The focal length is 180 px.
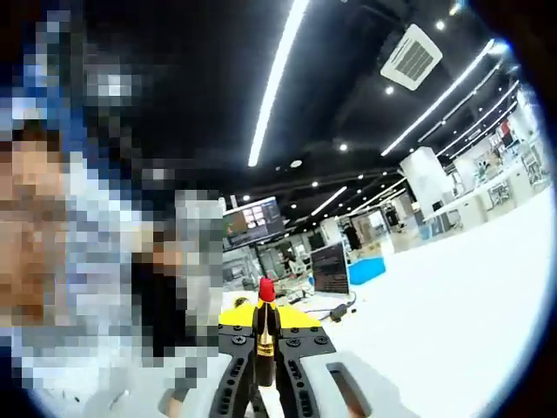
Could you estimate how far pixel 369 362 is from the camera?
23.5 cm
